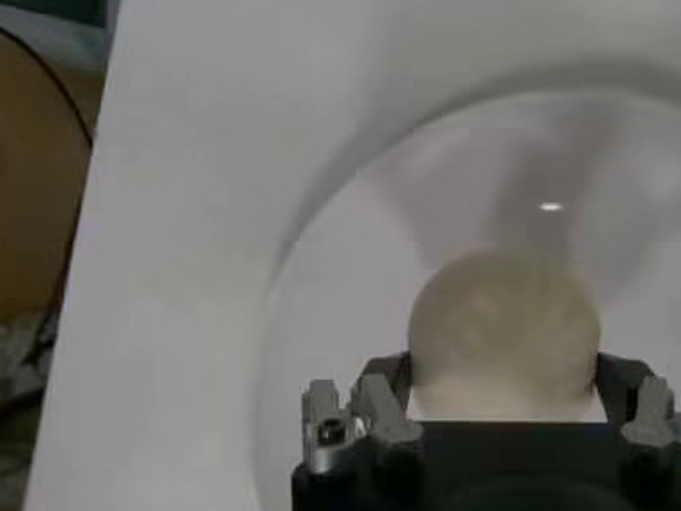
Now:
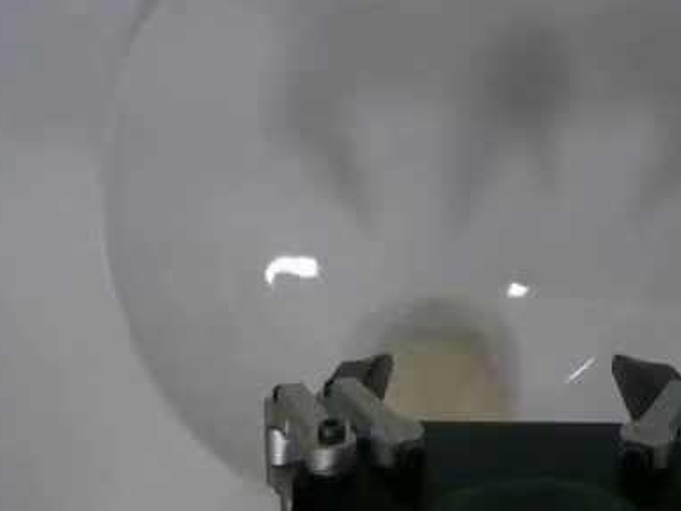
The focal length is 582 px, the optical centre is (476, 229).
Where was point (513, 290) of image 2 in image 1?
hidden
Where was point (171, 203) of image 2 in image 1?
[315, 358]
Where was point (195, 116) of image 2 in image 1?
[352, 286]
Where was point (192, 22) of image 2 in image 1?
[367, 208]
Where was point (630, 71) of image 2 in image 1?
out of view
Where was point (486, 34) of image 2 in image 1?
[625, 248]
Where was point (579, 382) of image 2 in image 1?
out of view
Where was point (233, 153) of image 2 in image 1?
[377, 321]
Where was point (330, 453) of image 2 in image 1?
on the gripper
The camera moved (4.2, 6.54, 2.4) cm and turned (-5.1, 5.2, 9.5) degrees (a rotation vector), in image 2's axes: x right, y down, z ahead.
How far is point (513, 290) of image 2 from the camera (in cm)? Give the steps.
In image 1: hidden, so can't triangulate
Depth by eye ≈ 30.1 cm
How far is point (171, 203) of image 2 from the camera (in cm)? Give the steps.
In image 1: (315, 358)
Lens distortion: small
With the camera's turn undone = (315, 358) rotated by (5.1, -5.2, -9.5) degrees = (280, 337)
Parallax in y = 337 − 203 = 134 px
Pixels from centre = 337 − 229 = 108 px
Depth = (focal length × move down − pixels from centre × move ahead) ÷ parallax = (582 × 6.54 − 108 × 2.4) ÷ 134 = (3806.28 − 259.2) ÷ 134 = 3547.08 ÷ 134 = 26.5 cm
